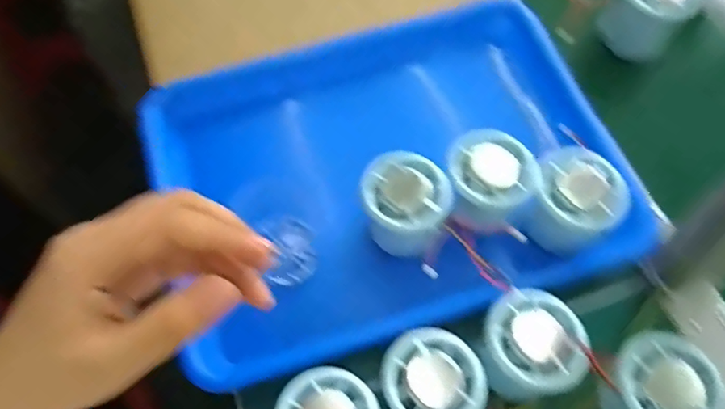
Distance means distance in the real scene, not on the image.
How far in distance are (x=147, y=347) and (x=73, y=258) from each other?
0.05 meters

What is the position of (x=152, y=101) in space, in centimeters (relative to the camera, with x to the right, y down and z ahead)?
(-16.7, -8.2, 45.5)

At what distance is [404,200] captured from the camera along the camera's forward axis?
0.38m

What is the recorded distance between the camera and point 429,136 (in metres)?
0.51

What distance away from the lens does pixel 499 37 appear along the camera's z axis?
0.49m

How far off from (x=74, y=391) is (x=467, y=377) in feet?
0.67

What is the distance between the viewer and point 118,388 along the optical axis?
0.775ft

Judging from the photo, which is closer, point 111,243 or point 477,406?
point 111,243

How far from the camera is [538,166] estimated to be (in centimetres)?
38.5

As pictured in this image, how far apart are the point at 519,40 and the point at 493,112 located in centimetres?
6.4

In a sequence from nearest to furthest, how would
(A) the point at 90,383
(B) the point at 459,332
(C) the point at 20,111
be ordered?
(A) the point at 90,383 → (B) the point at 459,332 → (C) the point at 20,111

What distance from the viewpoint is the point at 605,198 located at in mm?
376

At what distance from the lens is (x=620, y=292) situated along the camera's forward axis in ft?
1.33

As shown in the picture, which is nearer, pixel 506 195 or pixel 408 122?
pixel 506 195

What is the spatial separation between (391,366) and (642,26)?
37.9 cm

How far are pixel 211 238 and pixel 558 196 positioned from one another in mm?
235

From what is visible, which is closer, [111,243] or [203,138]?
[111,243]

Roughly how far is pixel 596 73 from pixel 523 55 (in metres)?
0.09

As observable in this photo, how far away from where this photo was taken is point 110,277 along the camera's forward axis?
0.773ft

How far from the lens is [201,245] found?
24.2 cm

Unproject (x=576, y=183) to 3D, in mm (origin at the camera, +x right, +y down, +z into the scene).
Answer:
(141, -14, 378)

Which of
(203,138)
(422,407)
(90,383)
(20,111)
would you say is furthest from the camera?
(20,111)

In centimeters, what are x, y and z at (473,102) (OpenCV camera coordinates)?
(9.7, -8.9, 49.8)
